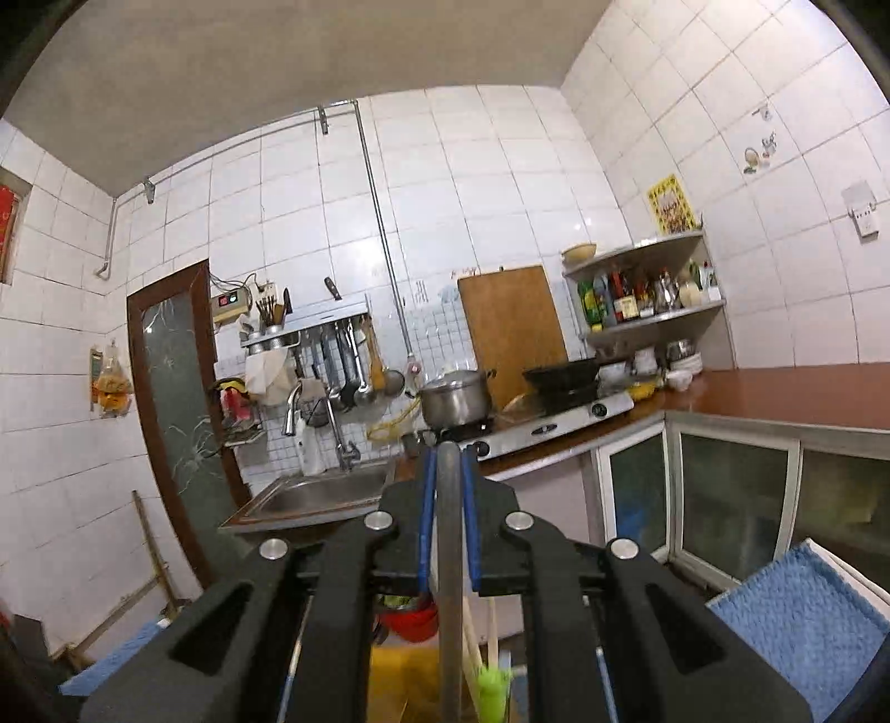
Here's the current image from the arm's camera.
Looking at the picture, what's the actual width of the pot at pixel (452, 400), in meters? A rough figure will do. approximately 0.23 m
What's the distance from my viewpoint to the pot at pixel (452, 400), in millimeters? approximately 1107 mm
